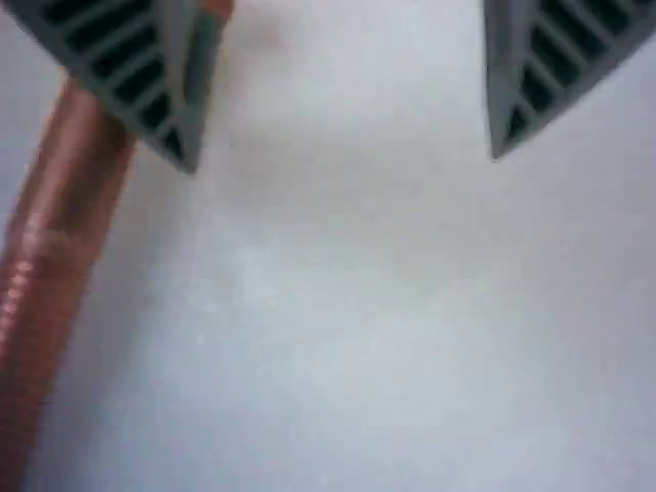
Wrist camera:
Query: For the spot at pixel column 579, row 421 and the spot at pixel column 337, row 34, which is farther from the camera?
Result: That would be the spot at pixel column 579, row 421.
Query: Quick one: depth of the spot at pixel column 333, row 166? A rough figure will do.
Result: Approximately 12 centimeters.
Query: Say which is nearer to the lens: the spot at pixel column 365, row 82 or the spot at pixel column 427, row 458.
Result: The spot at pixel column 365, row 82.
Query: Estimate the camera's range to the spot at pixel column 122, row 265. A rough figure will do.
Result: 13 centimeters from the camera.
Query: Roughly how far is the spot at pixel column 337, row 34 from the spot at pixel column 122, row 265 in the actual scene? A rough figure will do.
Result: 9 centimeters or so.
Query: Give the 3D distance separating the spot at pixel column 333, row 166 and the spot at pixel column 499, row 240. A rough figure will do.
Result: Estimated: 5 centimeters.
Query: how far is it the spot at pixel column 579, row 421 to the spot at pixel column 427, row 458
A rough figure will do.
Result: ~6 centimeters
